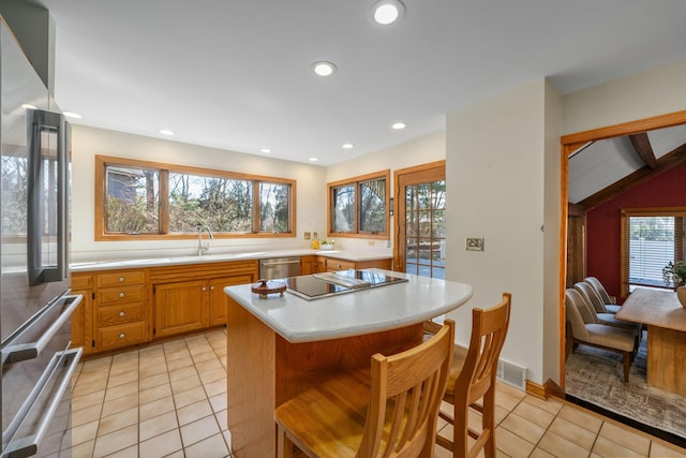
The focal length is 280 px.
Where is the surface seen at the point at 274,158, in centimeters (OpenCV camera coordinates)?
(-109, -113, 445)

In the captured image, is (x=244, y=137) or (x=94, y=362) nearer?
(x=94, y=362)

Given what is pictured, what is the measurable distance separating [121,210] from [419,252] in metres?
3.64

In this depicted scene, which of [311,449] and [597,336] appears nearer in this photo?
[311,449]

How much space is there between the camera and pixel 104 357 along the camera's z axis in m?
2.76

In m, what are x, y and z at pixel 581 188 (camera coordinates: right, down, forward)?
(3.78, -0.65, 4.39)

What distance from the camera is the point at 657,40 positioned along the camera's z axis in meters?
1.64

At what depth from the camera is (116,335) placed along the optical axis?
2744mm

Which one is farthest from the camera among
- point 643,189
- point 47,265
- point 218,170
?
point 643,189

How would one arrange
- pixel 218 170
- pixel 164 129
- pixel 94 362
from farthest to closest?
pixel 218 170 > pixel 164 129 > pixel 94 362

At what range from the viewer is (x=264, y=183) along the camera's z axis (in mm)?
4457

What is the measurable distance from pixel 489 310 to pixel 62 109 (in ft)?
12.8

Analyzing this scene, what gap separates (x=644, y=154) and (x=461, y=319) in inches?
144

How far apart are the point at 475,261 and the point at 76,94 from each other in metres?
3.73

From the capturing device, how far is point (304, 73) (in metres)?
2.03

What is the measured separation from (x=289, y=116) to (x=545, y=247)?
8.25 feet

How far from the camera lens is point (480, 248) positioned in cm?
242

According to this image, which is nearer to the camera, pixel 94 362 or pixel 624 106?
pixel 624 106

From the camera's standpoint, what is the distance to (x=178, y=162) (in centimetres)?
364

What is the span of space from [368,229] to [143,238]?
2.99 metres

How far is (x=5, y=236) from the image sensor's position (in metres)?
0.78

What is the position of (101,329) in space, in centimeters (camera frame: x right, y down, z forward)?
(-233, 97, 267)

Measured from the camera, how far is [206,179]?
12.9 feet
